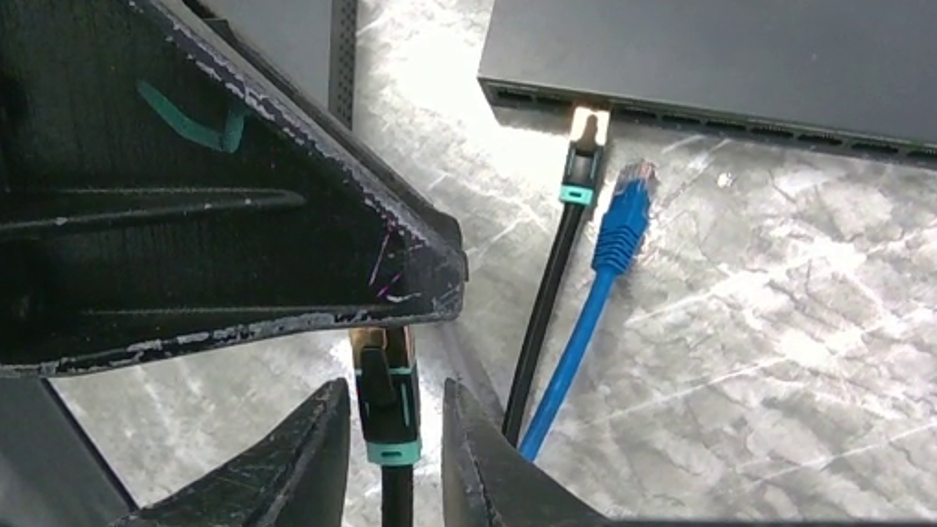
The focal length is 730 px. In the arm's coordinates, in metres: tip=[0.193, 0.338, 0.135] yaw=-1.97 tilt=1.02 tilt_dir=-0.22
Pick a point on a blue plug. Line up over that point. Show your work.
Blue plug: at (618, 223)
Going straight down, the gripper lands at: (391, 401)
Offset right in the picture ≈ 0.042 m
Offset up in the picture ≈ 0.059 m
Picture right, in the arm's axes = (cos(yaw), sin(yaw)) = (cos(-1.97), sin(-1.97)) = (-0.389, -0.921)
Picture up, in the arm's axes = (-sin(yaw), cos(yaw)) = (0.921, -0.389)
Move = offset right × picture right + offset up × picture up = 0.042 × (-0.389, -0.921) + 0.059 × (0.921, -0.389) = (0.038, -0.062) m
Goal = tip + move = (0.193, 0.338) + (0.038, -0.062) = (0.231, 0.276) m
Distance to move = √(0.038² + (-0.062)²) = 0.073 m
Lined up to begin with (within 0.02 m)? 0.073 ≥ 0.02, so no
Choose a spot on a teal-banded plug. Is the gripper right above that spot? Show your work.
Teal-banded plug: at (382, 406)
Going straight down, the gripper lands at: (391, 401)
Offset right in the picture ≈ -0.003 m
Offset up in the picture ≈ -0.001 m
Picture right, in the arm's axes = (cos(yaw), sin(yaw)) = (cos(-1.97), sin(-1.97)) = (-0.389, -0.921)
Picture up, in the arm's axes = (-sin(yaw), cos(yaw)) = (0.921, -0.389)
Move = offset right × picture right + offset up × picture up = -0.003 × (-0.389, -0.921) + (-0.001) × (0.921, -0.389) = (0.000, 0.003) m
Goal = tip + move = (0.193, 0.338) + (0.000, 0.003) = (0.193, 0.341) m
Distance to move = √(0.000² + 0.003²) = 0.003 m
Lined up (within 0.02 m)? 0.003 < 0.02, so yes
